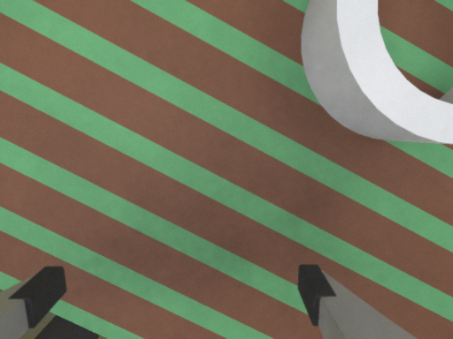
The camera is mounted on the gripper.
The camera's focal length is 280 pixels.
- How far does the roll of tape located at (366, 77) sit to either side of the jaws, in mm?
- Right: 70 millimeters.
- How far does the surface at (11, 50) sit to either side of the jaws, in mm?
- Left: 94 millimeters.
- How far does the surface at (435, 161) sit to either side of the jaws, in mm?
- Right: 135 millimeters.
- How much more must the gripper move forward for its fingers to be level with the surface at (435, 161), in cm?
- ~4.8 centimeters.
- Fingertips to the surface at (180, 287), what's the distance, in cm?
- ~5.6 centimeters.
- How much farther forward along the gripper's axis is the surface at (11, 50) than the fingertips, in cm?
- ~5.2 centimeters.
